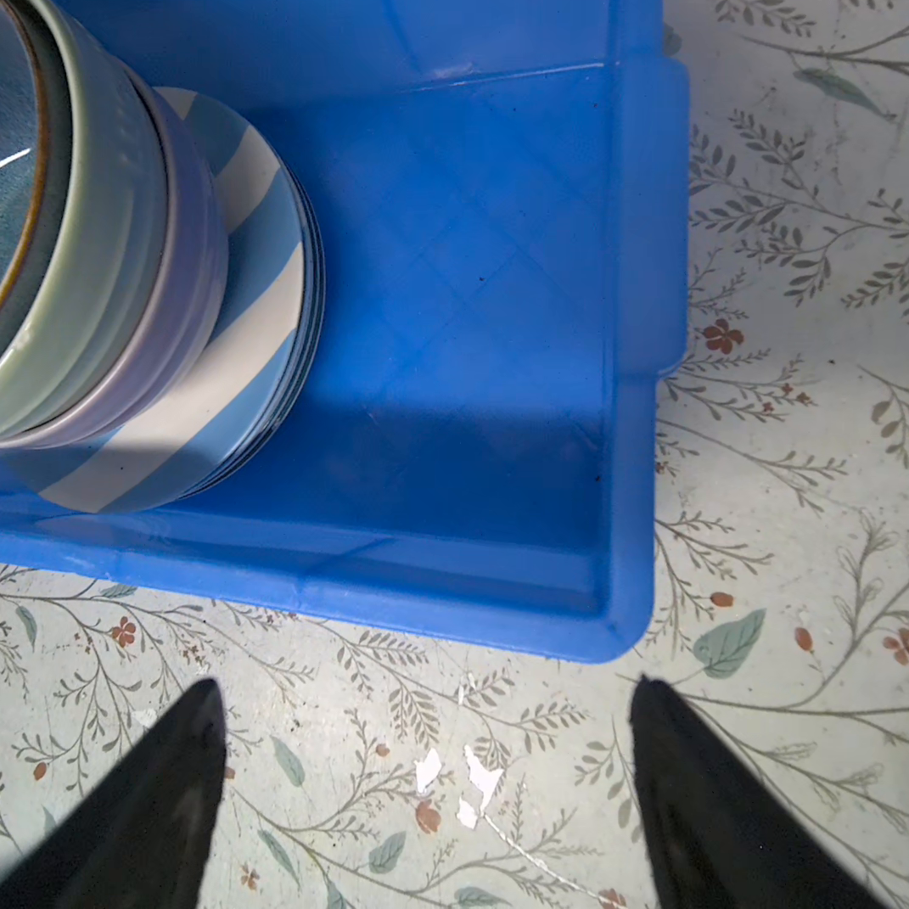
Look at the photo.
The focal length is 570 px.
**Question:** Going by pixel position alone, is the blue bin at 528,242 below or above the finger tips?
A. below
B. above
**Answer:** B. above

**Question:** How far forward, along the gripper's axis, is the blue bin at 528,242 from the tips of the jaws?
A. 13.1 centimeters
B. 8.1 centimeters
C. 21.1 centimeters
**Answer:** C. 21.1 centimeters

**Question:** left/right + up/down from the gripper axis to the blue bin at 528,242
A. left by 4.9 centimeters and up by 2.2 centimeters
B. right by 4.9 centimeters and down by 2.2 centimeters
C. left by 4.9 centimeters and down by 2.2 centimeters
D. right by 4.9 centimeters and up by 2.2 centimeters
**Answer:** D. right by 4.9 centimeters and up by 2.2 centimeters

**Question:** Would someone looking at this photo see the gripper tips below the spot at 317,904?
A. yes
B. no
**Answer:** B. no

